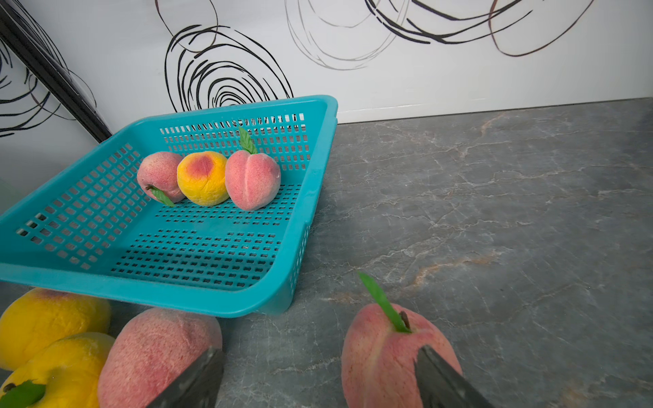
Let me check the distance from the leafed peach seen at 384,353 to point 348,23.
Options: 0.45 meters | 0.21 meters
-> 0.45 meters
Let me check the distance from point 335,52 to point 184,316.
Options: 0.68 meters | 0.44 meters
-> 0.44 meters
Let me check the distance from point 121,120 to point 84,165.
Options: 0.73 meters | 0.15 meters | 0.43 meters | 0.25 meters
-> 0.43 meters
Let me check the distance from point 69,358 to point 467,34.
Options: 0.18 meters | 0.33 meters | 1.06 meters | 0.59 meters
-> 0.59 meters
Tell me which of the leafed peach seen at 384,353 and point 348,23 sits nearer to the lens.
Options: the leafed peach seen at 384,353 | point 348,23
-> the leafed peach seen at 384,353
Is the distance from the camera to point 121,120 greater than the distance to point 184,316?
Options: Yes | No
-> Yes
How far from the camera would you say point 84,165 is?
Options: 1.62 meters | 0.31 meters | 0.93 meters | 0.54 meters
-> 0.31 meters
